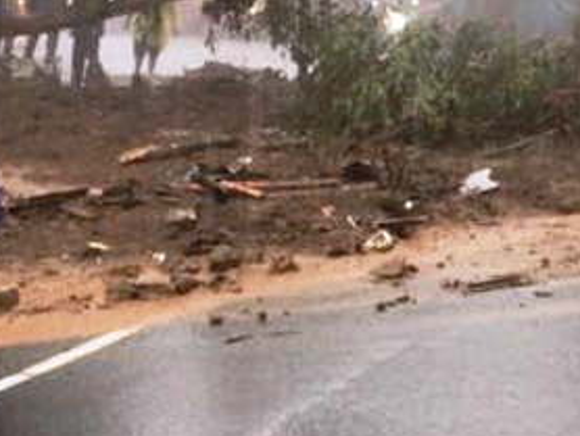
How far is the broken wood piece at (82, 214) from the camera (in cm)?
1112.5
